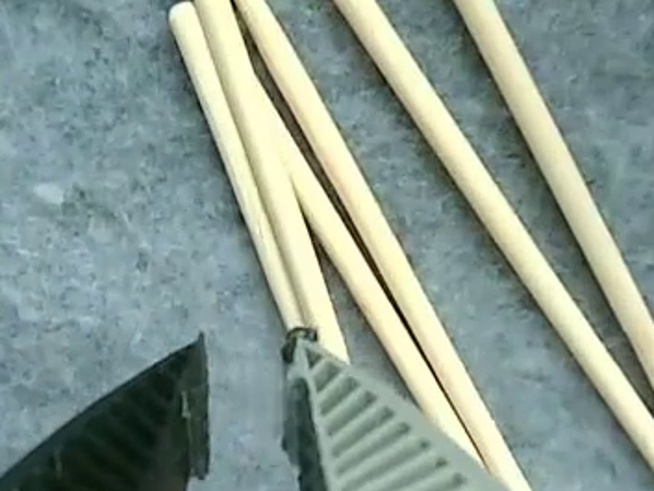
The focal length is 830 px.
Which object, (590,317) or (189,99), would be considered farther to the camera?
(590,317)

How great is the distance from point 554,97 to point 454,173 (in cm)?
2.1

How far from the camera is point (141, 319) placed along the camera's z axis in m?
0.16

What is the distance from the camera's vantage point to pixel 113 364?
16.2 cm

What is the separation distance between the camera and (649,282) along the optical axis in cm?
16.4

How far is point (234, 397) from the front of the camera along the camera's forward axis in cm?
16.6

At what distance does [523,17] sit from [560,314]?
0.06 metres

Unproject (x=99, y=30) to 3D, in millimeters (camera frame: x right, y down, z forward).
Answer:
(-39, -37, 141)

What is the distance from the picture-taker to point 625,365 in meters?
0.17

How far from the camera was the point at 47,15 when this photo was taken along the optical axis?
14.0 cm

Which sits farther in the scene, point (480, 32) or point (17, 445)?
point (17, 445)

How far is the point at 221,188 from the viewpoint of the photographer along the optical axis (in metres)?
0.15

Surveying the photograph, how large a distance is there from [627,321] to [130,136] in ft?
0.32

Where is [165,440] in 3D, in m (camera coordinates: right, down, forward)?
(-0.020, 0.024, 0.102)

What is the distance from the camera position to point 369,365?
16.6 centimetres

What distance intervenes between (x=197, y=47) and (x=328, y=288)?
0.168 feet

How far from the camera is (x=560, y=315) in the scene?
0.16 meters

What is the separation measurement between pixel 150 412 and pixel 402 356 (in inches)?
2.68

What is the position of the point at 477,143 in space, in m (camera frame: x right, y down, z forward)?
(0.027, -0.018, 0.153)

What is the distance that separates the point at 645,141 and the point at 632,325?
3.5 cm

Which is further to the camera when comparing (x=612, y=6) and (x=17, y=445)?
(x=17, y=445)
